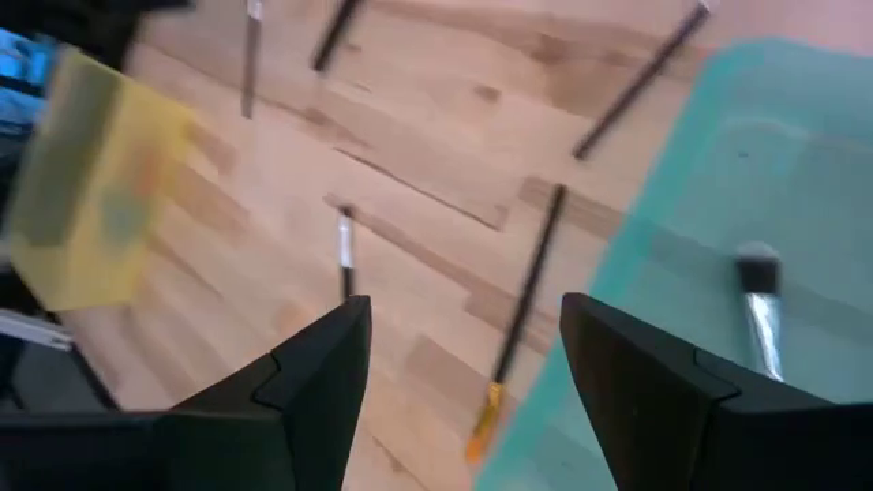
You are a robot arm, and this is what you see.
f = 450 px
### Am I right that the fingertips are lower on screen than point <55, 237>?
Yes.

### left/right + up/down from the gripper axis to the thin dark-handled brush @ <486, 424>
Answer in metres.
You'd move 0.023 metres right and 0.152 metres down.

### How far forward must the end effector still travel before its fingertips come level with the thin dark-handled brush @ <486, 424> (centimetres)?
It's 12.9 centimetres.

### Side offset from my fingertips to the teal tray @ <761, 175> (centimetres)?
Best guess: 15.9 centimetres right.

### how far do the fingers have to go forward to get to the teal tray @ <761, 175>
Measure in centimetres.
It's 13.0 centimetres.

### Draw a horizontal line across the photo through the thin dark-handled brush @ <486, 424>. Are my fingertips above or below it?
In the photo, the fingertips are above the thin dark-handled brush @ <486, 424>.

